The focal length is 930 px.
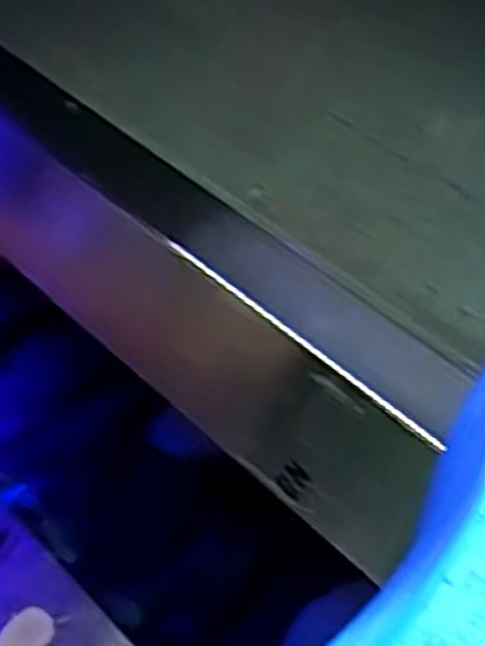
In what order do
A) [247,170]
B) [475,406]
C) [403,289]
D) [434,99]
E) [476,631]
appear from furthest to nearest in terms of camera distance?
[434,99], [247,170], [403,289], [475,406], [476,631]

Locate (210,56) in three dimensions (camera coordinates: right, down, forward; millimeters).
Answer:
(-18, -143, 535)

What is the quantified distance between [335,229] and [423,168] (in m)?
0.07

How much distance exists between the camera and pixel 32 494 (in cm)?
83.9

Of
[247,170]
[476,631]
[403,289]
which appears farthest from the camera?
[247,170]

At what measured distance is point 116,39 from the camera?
0.53 m

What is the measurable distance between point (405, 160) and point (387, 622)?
0.28 m

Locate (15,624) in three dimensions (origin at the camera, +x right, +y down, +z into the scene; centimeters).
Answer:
(-17.7, 23.4, 69.2)

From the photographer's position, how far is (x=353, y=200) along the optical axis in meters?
0.45

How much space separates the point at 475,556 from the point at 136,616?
55.4 cm

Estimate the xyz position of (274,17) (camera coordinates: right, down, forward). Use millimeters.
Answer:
(18, -172, 570)

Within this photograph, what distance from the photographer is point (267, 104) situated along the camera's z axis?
1.643 ft

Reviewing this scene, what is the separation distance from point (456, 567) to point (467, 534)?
0.01 meters

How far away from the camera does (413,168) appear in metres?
0.47

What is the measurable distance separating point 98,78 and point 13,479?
45.6 cm

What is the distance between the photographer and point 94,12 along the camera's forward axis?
552mm

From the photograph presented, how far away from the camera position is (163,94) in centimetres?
49.6

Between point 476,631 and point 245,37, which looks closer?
point 476,631

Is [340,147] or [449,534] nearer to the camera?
[449,534]

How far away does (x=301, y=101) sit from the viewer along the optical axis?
19.96 inches

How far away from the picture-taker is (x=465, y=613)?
25.3cm

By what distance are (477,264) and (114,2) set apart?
27.6cm
